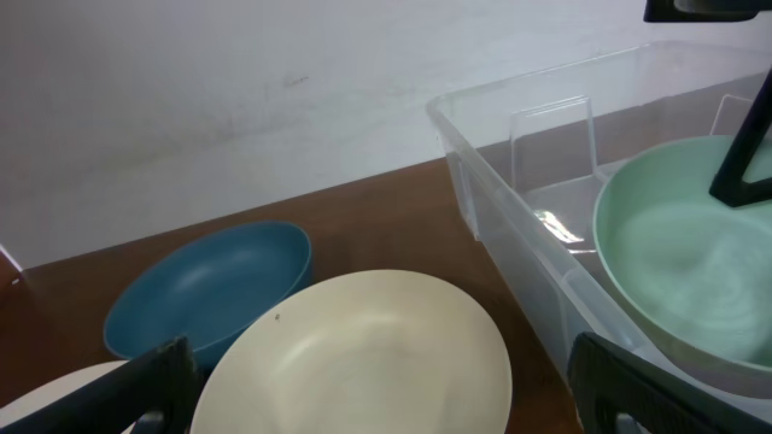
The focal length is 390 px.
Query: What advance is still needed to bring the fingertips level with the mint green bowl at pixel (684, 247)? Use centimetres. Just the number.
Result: 12
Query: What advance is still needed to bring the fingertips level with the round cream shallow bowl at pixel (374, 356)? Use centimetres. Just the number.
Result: 16
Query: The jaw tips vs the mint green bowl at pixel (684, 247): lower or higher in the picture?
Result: lower
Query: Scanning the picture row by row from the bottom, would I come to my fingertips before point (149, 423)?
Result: no
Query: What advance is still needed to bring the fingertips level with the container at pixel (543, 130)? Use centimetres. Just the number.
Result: 37
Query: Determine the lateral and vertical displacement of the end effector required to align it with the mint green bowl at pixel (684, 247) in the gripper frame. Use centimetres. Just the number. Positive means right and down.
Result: [+17, +4]
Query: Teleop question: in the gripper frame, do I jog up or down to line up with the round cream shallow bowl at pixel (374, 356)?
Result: down
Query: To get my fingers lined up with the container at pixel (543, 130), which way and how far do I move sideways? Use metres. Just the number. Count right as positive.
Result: +0.18
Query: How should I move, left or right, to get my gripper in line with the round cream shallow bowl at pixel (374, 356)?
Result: left
